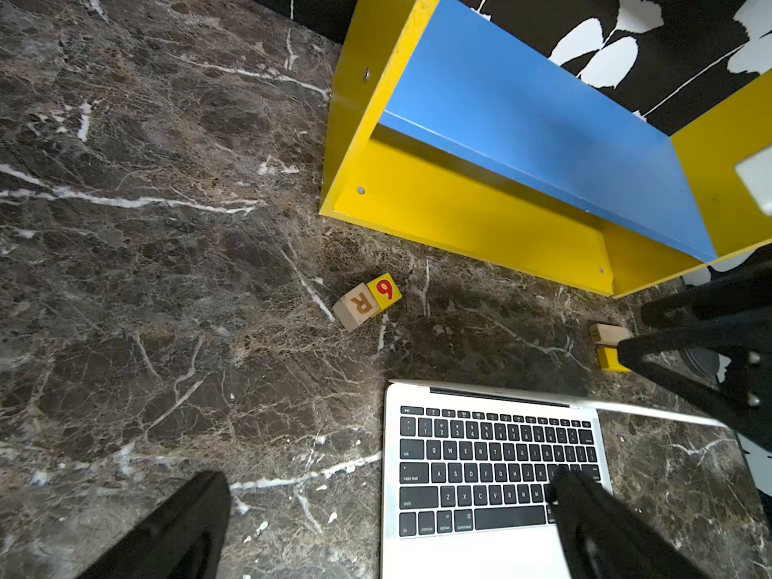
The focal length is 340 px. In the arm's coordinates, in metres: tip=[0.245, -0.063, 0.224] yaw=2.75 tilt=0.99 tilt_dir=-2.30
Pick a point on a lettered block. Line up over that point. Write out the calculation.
Lettered block: at (356, 307)
Where the gripper would land: (271, 471)
Gap right in the picture ≈ 0.053 m
Gap up in the picture ≈ 0.128 m
Picture right, in the arm's axes = (cos(yaw), sin(yaw)) = (cos(2.75), sin(2.75)) = (-0.924, 0.382)
Picture up, in the arm's axes = (-sin(yaw), cos(yaw)) = (-0.382, -0.924)
Move = gap right × picture right + gap up × picture up = 0.053 × (-0.924, 0.382) + 0.128 × (-0.382, -0.924) = (-0.098, -0.098) m
New position = tip + move = (0.245, -0.063) + (-0.098, -0.098) = (0.147, -0.161) m
Length of the move = √((-0.098)² + (-0.098)²) = 0.139 m
Lined up before moving (within 0.02 m)? 0.139 ≥ 0.02, so no
